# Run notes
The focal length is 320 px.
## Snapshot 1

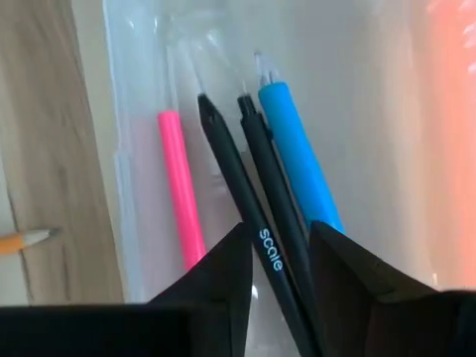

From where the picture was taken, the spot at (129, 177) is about fifteen centimetres away.
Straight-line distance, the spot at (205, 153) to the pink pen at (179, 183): two centimetres.
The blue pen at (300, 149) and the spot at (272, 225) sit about four centimetres from each other.
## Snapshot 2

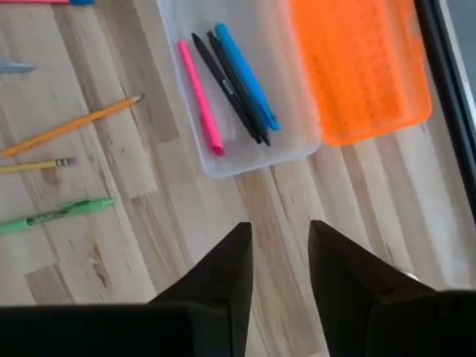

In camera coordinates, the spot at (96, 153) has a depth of thirty-seven centimetres.
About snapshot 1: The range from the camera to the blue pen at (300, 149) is thirteen centimetres.
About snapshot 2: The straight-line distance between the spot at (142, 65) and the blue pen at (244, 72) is twelve centimetres.
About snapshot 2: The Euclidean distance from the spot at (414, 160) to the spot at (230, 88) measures twenty-four centimetres.
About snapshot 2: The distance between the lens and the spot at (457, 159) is forty centimetres.
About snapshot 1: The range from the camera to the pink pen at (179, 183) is fourteen centimetres.
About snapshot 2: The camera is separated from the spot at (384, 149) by thirty-nine centimetres.
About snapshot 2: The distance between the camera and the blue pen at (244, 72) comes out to thirty-six centimetres.
